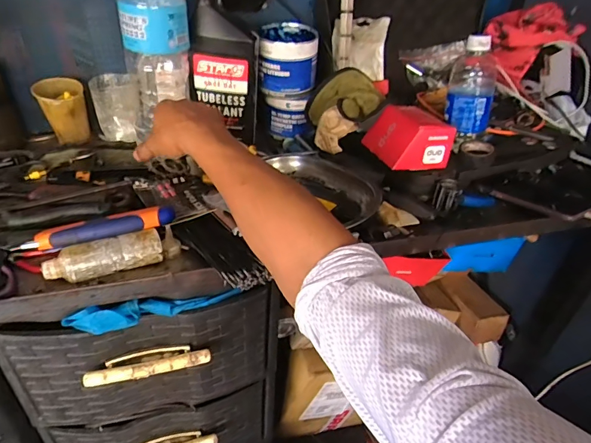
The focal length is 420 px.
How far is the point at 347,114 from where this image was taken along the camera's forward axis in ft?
2.087

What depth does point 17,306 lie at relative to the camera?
40.1 cm

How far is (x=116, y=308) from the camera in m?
0.441

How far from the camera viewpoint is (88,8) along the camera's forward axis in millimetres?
647

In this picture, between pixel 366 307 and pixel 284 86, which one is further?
pixel 284 86

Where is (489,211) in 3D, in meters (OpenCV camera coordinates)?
(0.276, -0.015, 0.596)

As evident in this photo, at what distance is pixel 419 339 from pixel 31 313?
14.41 inches

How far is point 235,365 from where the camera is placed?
0.578m

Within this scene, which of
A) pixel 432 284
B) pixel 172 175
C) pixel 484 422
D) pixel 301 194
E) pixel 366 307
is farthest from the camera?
pixel 432 284

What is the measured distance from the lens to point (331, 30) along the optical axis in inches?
27.65

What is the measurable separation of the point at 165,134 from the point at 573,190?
0.618m

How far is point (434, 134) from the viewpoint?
1.810 feet

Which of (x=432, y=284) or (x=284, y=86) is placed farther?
(x=432, y=284)

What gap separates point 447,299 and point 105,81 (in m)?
0.838

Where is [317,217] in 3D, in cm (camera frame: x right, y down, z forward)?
(2.0, -0.4, 36.6)

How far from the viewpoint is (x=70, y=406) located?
0.529 metres

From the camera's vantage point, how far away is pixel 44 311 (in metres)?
0.415

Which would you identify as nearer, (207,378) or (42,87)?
(207,378)

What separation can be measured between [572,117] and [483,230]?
37.7 centimetres

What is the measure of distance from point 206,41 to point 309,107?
0.198 m

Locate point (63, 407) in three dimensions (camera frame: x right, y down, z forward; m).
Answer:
(-0.292, 0.235, 0.527)

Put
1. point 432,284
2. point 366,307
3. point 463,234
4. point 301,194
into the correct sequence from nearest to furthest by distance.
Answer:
point 366,307 < point 301,194 < point 463,234 < point 432,284

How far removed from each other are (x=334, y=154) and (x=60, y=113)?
0.421 metres
